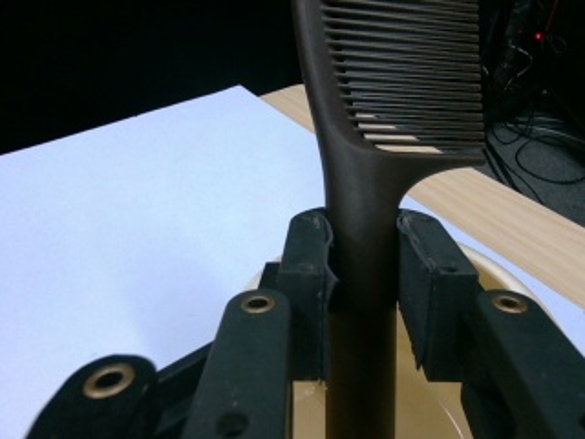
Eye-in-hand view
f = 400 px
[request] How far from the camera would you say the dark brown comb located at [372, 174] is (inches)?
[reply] Approx. 3.3 in
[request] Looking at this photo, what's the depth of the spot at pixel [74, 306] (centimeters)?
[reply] Approx. 24.2 cm
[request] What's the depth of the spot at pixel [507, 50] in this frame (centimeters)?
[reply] Approx. 150.0 cm
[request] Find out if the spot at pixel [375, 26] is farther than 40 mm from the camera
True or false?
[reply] True
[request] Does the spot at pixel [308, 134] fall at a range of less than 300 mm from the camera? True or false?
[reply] False
